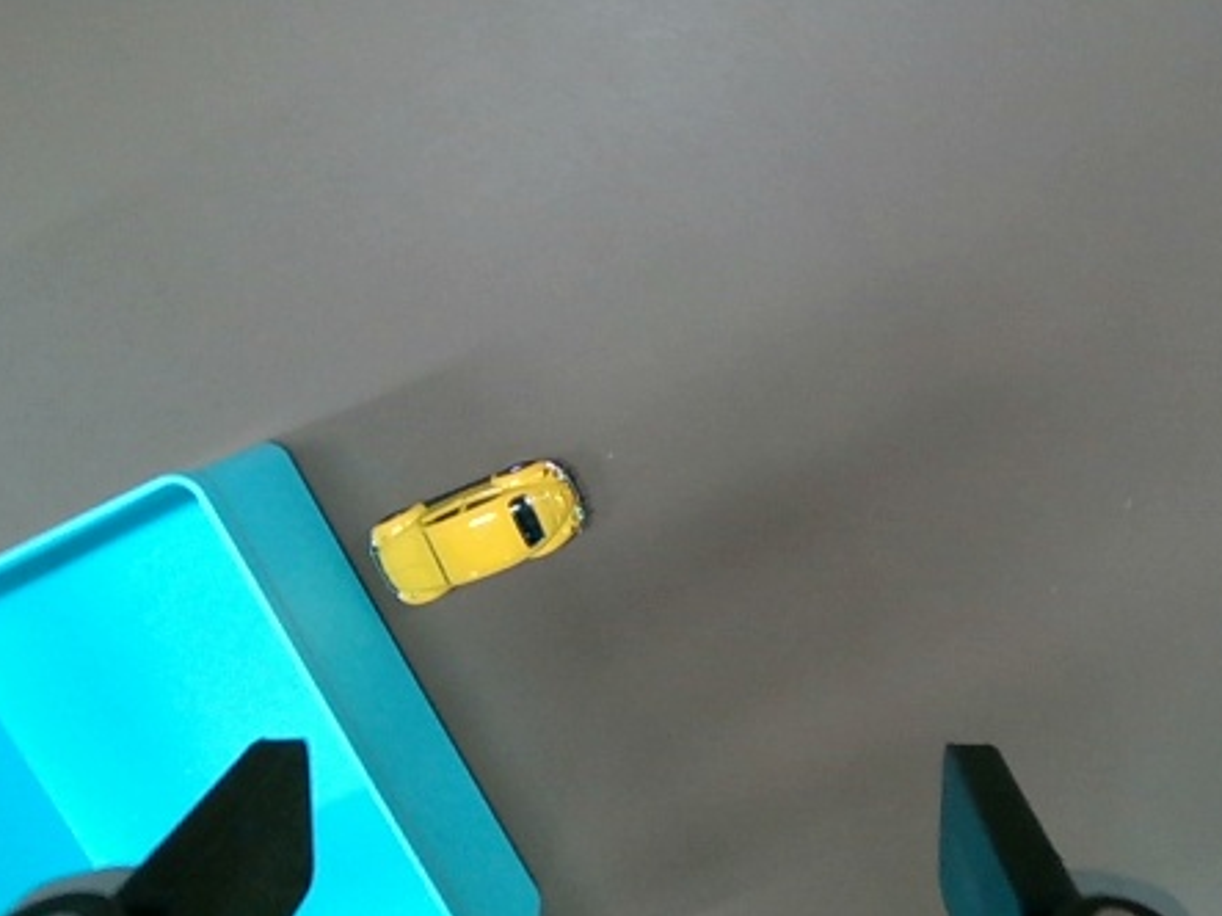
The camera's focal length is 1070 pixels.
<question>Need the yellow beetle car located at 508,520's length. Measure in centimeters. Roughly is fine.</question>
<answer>11 centimeters</answer>
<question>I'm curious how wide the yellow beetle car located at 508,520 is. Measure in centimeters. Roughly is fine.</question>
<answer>5 centimeters</answer>
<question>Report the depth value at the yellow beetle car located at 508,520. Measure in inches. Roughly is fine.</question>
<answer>21 inches</answer>
